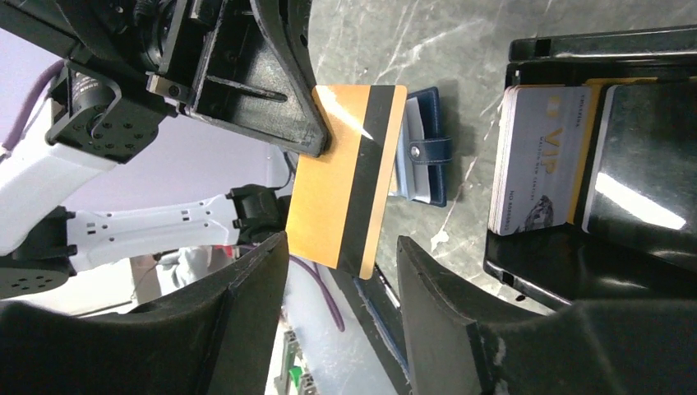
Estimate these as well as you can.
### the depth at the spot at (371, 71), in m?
0.412 m

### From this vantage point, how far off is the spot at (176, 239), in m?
0.468 m

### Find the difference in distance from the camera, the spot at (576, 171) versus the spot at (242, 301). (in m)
0.128 m

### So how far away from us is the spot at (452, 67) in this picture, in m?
0.301 m

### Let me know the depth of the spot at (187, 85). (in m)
0.202 m

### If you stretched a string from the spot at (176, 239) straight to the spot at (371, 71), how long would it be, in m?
0.328 m

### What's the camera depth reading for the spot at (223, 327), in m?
0.073 m

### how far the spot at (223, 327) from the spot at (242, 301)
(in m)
0.012 m

